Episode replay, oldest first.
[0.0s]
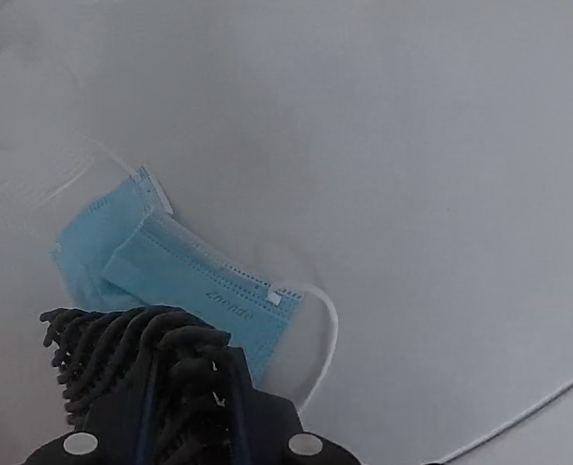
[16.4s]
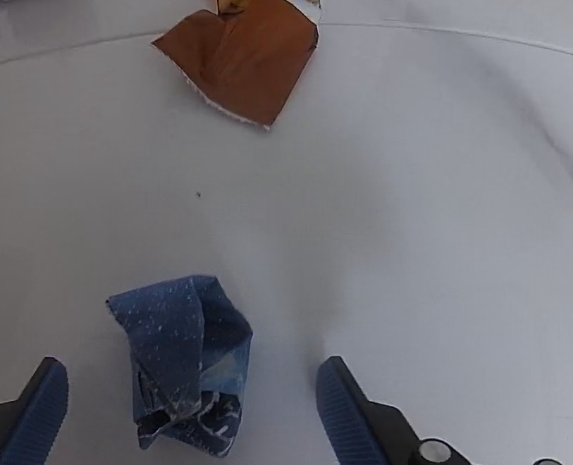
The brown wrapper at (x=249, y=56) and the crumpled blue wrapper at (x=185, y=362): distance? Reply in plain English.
~111 mm
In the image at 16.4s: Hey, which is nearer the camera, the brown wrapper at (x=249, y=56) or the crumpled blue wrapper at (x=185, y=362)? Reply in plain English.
The crumpled blue wrapper, by the look of it.
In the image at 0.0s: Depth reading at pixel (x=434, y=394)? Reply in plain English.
It's roughly 157 mm from the lens.
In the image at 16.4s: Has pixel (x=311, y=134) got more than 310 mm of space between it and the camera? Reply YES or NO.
NO
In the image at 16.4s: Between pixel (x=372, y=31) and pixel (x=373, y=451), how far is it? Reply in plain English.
It comes to 165 mm.
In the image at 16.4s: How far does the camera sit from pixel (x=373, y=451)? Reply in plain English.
81 mm, roughly.
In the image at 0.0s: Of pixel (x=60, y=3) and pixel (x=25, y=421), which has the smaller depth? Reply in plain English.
Closer: pixel (x=25, y=421)
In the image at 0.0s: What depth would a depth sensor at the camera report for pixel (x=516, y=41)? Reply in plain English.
The camera is 206 mm from pixel (x=516, y=41).
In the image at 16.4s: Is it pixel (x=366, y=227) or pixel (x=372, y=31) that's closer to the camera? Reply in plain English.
Pixel (x=366, y=227), I think.
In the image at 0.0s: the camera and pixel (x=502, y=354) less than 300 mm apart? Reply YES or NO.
YES
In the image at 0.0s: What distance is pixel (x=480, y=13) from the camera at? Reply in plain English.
Estimated at 221 mm.
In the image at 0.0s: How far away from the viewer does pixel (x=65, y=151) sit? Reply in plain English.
298 mm.
